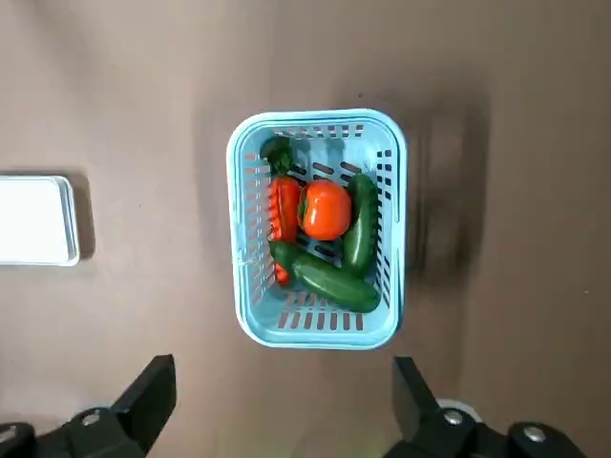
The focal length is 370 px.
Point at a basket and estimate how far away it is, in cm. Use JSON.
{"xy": [338, 143], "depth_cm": 54.2}
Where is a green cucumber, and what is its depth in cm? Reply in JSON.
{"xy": [329, 281], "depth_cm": 49.9}
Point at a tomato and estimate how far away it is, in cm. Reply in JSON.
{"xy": [326, 210], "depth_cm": 49.0}
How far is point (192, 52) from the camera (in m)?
0.540
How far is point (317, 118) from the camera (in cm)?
40.0
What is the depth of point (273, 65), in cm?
53.2
